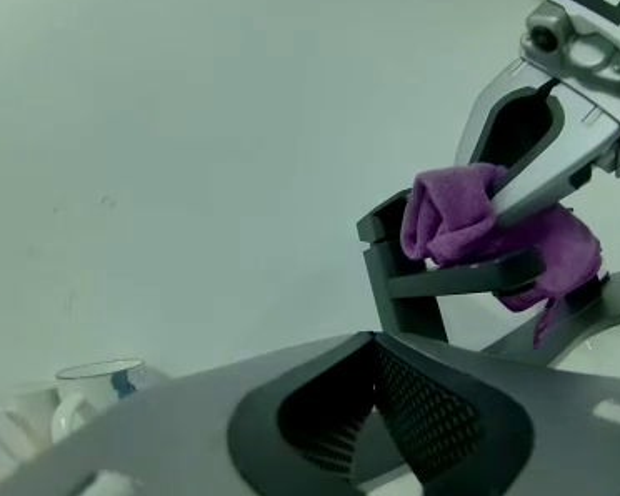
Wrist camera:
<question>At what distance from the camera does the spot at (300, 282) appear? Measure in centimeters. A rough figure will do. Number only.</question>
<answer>26</answer>
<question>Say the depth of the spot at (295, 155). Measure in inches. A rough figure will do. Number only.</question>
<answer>11</answer>
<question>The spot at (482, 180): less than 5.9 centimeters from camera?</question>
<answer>nope</answer>
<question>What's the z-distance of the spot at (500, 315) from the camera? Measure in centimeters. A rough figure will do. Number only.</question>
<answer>27</answer>
